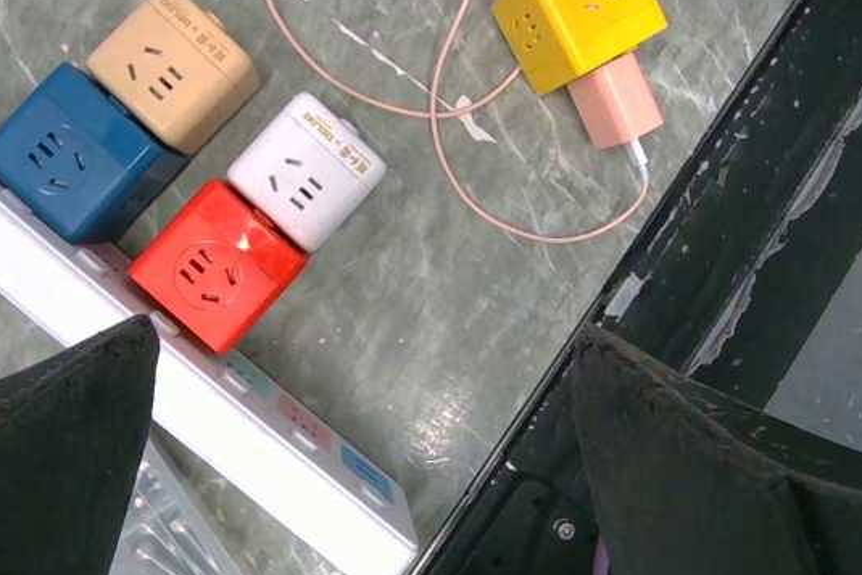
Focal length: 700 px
If the photo were mistakenly rotated 180 degrees and then flipped top-to-bottom, which side of centre would the yellow plastic cube socket at column 577, row 13 be on, left or right?

Left.

Suppose the lens faces north horizontally: is the pink rectangular plug at column 609, row 94 more to the west or east of the image centre?

East.

If the gripper pulled the pink rectangular plug at column 609, row 94 sideways toward itself, which way would the pink rectangular plug at column 609, row 94 slide, left or right, from the camera's view?

Left.

